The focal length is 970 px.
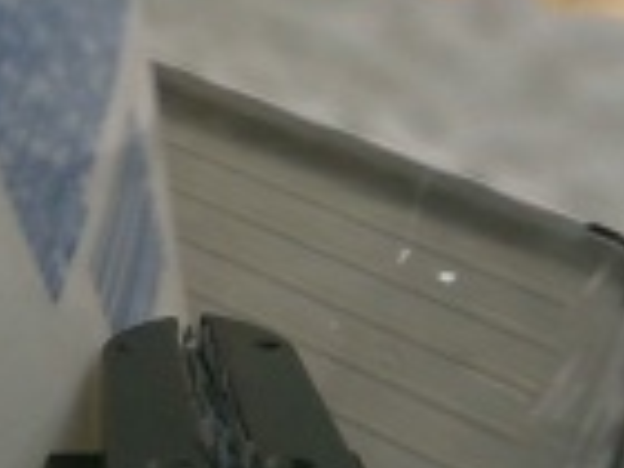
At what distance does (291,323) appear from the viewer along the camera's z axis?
186mm

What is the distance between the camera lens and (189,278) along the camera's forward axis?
0.190 m

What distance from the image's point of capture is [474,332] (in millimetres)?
188

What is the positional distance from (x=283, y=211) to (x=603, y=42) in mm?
64

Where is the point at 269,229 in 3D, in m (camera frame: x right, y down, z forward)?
(-0.009, -0.001, 0.198)

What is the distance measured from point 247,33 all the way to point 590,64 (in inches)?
2.59

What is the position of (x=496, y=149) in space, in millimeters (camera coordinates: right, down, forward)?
(34, -16, 200)

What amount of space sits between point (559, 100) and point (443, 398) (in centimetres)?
5.6

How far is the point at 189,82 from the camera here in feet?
0.715

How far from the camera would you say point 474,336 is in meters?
0.188

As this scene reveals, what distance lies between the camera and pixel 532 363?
7.29 inches

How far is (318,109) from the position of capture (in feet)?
0.696

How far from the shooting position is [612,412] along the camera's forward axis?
0.164m

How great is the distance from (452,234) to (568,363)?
0.033m

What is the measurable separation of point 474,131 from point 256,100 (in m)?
0.047

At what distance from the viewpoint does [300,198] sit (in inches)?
7.99

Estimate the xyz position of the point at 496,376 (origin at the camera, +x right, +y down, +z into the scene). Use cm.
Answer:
(3.2, 2.6, 18.3)
